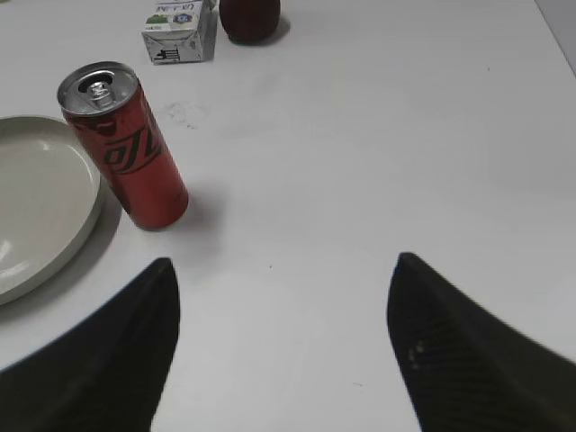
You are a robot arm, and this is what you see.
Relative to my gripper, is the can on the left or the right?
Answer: Left
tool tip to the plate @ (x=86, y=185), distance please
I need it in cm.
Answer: ~35.1 centimeters
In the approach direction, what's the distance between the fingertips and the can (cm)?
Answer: ~20.2 centimeters
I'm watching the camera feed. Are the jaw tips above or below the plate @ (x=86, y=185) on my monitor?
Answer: Below
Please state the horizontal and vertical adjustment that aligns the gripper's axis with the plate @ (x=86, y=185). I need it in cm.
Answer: Left: 18.0 centimeters, then down: 8.6 centimeters
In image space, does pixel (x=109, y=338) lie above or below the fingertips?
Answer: Below
